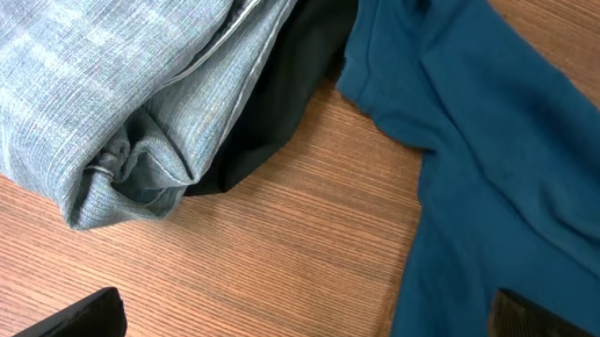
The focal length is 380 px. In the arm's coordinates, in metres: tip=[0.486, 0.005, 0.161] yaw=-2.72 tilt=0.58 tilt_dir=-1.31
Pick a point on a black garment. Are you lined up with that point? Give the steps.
Black garment: pixel (310, 43)
Spot straight below the gripper: (281, 249)
Gap right in the picture ≈ 0.014 m
Gap up in the picture ≈ 0.132 m
Picture right, in the arm's axes = (cos(yaw), sin(yaw)) = (cos(-2.72), sin(-2.72)) = (-0.912, -0.409)
Picture up, in the arm's axes = (-sin(yaw), cos(yaw)) = (0.409, -0.912)
Move = gap right × picture right + gap up × picture up = 0.014 × (-0.912, -0.409) + 0.132 × (0.409, -0.912) = (0.041, -0.126) m
New position = tip + move = (0.486, 0.005) + (0.041, -0.126) = (0.527, -0.121) m
Length of the move = √(0.041² + (-0.126)²) = 0.133 m
Lined up (within 0.02 m)? 0.133 ≥ 0.02, so no
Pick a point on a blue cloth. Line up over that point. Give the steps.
Blue cloth: pixel (549, 194)
Spot straight below the gripper: (281, 249)
Gap right in the picture ≈ 0.200 m
Gap up in the picture ≈ 0.041 m
Picture right, in the arm's axes = (cos(yaw), sin(yaw)) = (cos(-2.72), sin(-2.72)) = (-0.912, -0.409)
Picture up, in the arm's axes = (-sin(yaw), cos(yaw)) = (0.409, -0.912)
Move = gap right × picture right + gap up × picture up = 0.200 × (-0.912, -0.409) + 0.041 × (0.409, -0.912) = (-0.166, -0.119) m
New position = tip + move = (0.486, 0.005) + (-0.166, -0.119) = (0.320, -0.114) m
Length of the move = √((-0.166)² + (-0.119)²) = 0.204 m
Lined up to begin with (within 0.02 m)? 0.204 ≥ 0.02, so no
